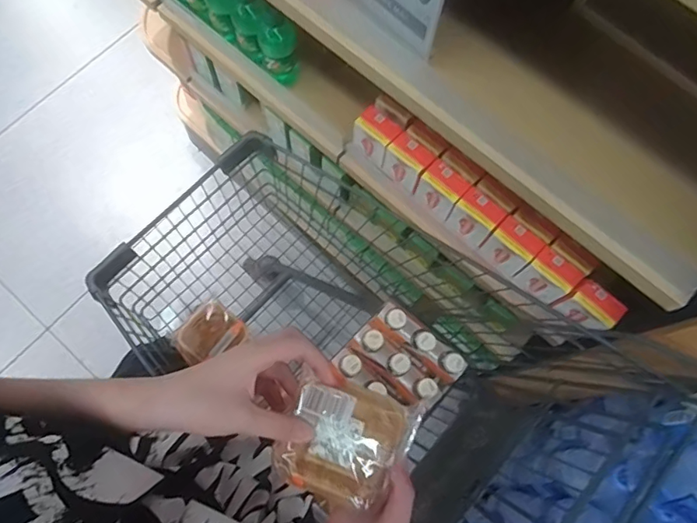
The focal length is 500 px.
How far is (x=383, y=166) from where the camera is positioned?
2.665 ft

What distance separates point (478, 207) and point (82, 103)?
1.480 meters

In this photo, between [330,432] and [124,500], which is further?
[330,432]

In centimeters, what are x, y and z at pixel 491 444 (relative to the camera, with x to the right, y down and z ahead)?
(19.7, 25.4, 70.6)

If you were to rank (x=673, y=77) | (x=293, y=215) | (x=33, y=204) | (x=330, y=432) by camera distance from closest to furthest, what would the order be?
1. (x=330, y=432)
2. (x=673, y=77)
3. (x=293, y=215)
4. (x=33, y=204)

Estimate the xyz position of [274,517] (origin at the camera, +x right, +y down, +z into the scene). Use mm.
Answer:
(-64, 222, 437)

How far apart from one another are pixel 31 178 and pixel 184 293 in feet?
3.278

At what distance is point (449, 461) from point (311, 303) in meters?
0.410

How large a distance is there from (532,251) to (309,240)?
0.469m

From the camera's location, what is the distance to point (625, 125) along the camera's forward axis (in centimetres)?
67.0

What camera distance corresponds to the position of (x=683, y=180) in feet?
2.108

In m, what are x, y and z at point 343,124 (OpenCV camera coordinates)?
(-0.010, -0.260, 0.961)

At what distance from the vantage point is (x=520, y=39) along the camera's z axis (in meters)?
0.670

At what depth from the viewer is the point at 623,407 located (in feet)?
2.091

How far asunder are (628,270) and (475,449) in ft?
1.076

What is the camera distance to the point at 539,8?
643 millimetres

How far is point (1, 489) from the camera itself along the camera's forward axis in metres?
0.224

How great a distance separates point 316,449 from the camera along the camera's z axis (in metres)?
0.384

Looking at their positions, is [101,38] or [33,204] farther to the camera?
[101,38]

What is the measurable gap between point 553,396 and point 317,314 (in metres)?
0.463

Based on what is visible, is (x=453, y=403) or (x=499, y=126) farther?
(x=453, y=403)

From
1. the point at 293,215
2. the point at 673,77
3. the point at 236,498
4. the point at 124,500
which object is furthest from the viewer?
the point at 293,215

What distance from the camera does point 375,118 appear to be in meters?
0.768
